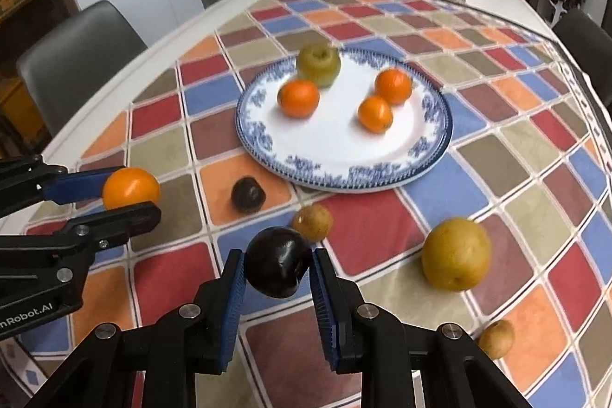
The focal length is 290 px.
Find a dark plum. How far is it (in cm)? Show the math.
Position in the image: (277, 267)
Edge pixels: (259, 292), (292, 229)
Span in the image = √((292 − 259)² + (292 − 229)²) = 71 px
True span ≈ 2.9 cm
Depth = focal length × true span / span in the image = 290 × 2.9 / 71 = 11.8 cm
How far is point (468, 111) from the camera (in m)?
0.259
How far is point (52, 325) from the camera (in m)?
0.174
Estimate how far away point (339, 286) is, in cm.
9.3
